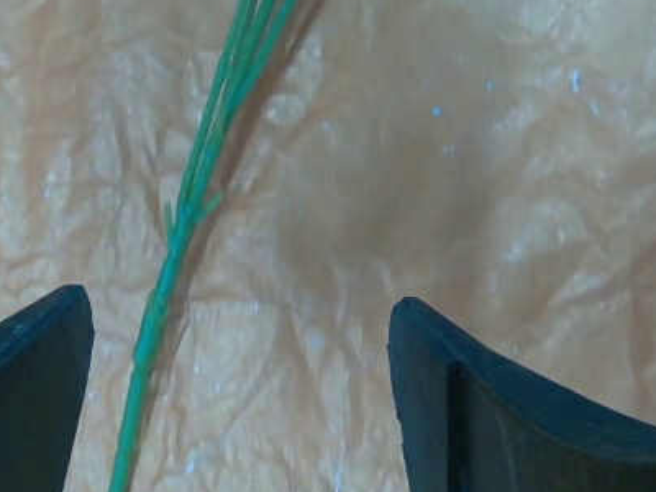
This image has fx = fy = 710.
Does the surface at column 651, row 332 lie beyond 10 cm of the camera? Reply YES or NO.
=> YES.
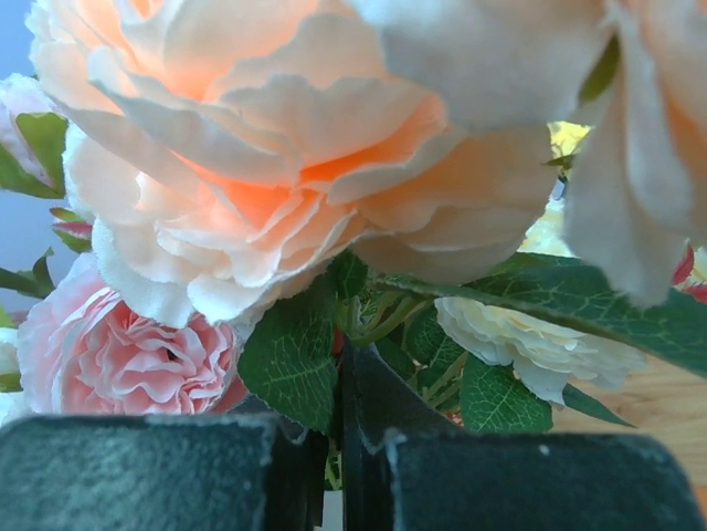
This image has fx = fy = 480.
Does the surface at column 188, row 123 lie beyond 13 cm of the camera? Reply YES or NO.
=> NO.
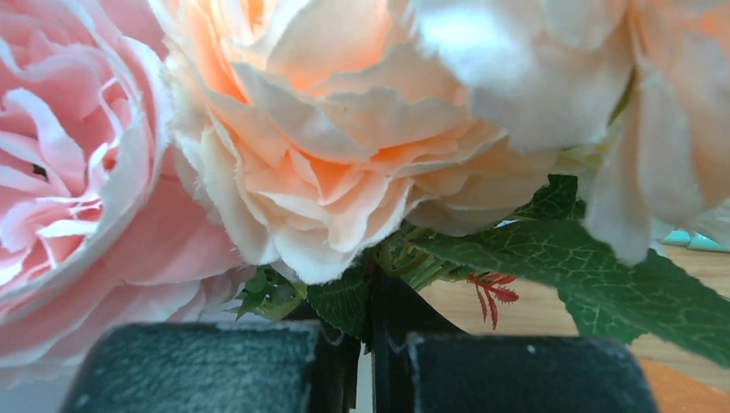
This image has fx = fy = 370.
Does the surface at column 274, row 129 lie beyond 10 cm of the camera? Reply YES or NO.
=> NO.
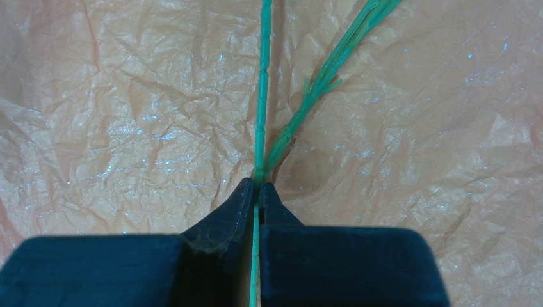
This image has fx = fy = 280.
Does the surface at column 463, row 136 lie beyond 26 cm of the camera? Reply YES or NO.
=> NO.
